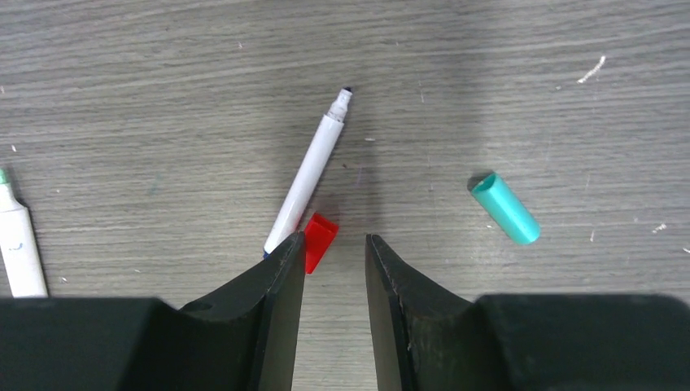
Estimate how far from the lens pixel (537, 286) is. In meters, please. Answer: Pixel (537, 286) is at a depth of 0.158 m.
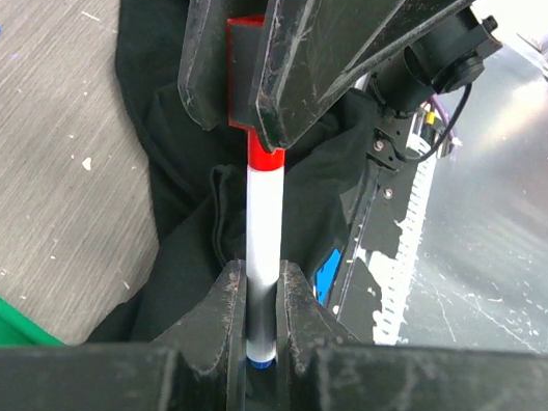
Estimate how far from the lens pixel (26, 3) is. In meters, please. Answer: Pixel (26, 3) is at a depth of 0.395 m.
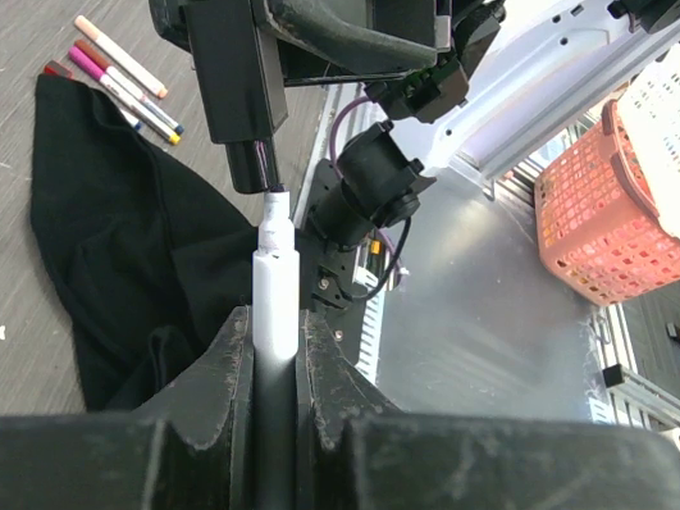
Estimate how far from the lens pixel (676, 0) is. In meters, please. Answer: Pixel (676, 0) is at a depth of 0.407 m.
